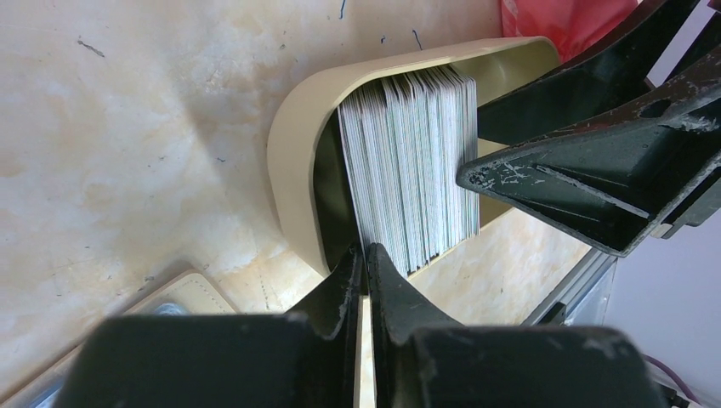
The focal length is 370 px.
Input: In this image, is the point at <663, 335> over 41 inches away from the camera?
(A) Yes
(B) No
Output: B
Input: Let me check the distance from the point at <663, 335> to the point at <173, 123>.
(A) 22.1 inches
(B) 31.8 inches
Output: B
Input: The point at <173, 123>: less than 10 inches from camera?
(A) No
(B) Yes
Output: B
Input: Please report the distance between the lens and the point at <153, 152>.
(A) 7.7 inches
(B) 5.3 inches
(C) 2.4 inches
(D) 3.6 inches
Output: B
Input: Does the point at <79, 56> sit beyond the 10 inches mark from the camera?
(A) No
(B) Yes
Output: A
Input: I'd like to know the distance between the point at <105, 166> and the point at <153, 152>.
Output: 0.6 inches
